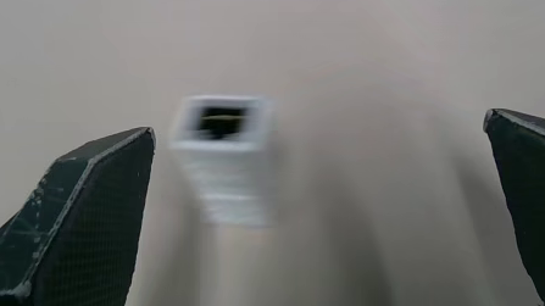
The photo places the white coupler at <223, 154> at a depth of 103 mm.
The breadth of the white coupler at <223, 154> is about 20 mm.
